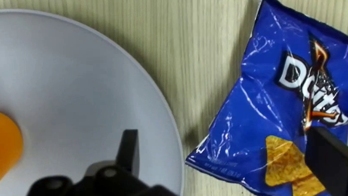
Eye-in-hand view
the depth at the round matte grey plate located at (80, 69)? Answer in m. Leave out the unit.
0.257
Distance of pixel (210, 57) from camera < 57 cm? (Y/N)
Y.
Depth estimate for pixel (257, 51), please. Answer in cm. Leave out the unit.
23.1
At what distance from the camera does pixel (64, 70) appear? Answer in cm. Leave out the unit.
25.7
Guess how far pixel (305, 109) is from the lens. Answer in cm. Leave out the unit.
23.2
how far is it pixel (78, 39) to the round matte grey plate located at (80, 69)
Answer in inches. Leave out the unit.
1.0
